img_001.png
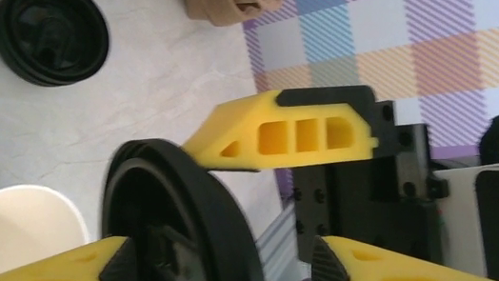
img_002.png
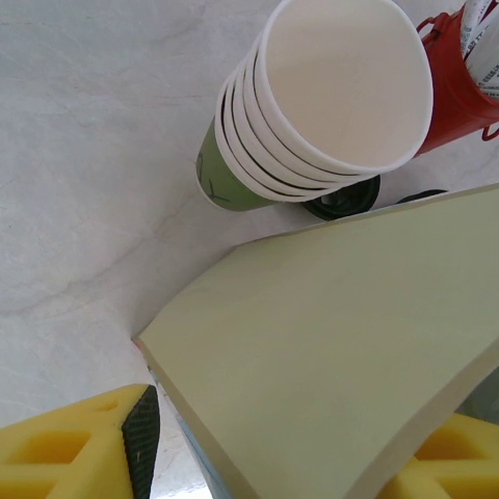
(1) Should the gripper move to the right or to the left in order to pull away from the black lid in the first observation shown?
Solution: right
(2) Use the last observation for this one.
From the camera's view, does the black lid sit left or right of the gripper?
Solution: right
